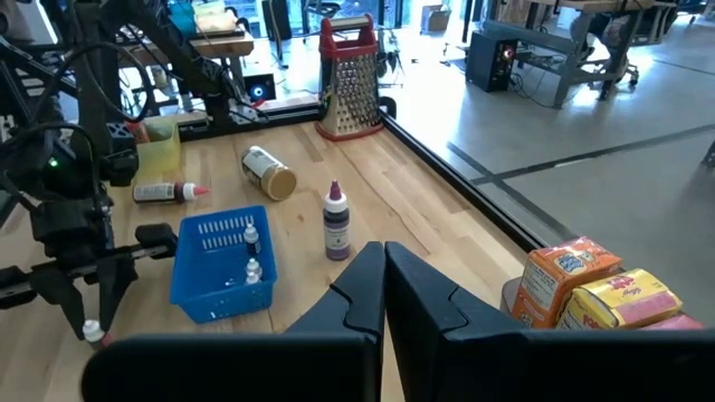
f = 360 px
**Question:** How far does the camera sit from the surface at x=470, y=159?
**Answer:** I'd estimate 8.1 feet.

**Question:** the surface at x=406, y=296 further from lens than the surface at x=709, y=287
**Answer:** No.

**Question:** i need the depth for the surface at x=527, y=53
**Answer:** Looks like 11.2 feet.

